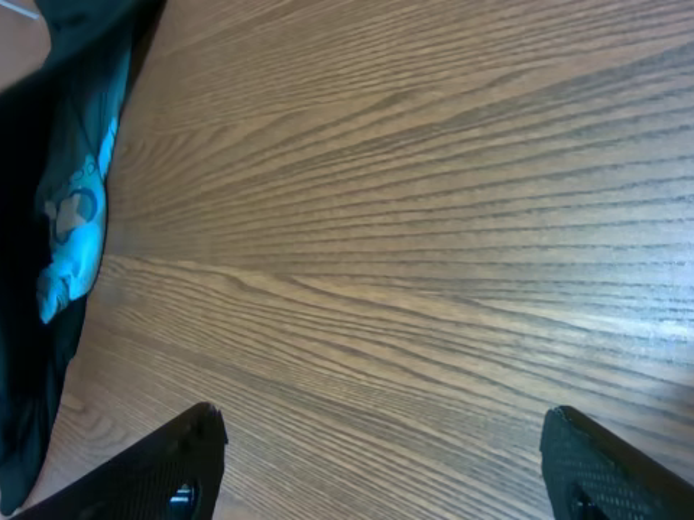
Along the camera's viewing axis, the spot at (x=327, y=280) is 12.0 inches out.
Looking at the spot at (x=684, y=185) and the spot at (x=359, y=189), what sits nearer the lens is the spot at (x=684, y=185).
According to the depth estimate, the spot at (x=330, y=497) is 11.1 inches from the camera.
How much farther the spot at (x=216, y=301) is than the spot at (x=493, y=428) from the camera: 6.3 inches.
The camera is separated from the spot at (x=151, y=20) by 20.7 inches.
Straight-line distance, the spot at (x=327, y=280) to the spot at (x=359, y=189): 2.4 inches.
